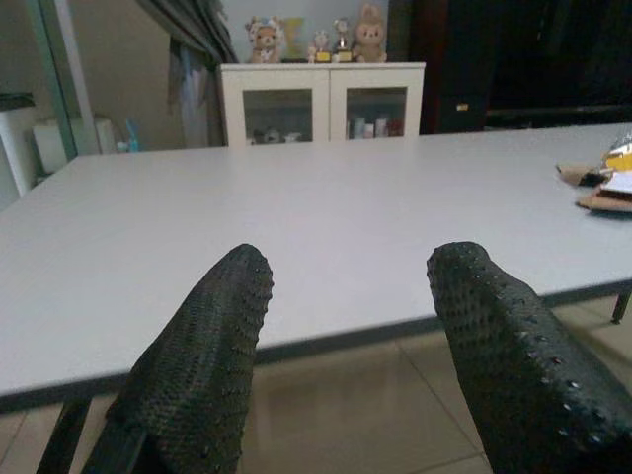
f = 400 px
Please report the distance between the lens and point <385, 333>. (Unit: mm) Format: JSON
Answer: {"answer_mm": 284}
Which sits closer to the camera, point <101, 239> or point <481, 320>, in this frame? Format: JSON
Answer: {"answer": "point <481, 320>"}
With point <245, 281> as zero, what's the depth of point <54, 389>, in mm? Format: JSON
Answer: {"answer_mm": 149}
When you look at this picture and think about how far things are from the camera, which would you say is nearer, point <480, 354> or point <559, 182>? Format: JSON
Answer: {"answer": "point <480, 354>"}
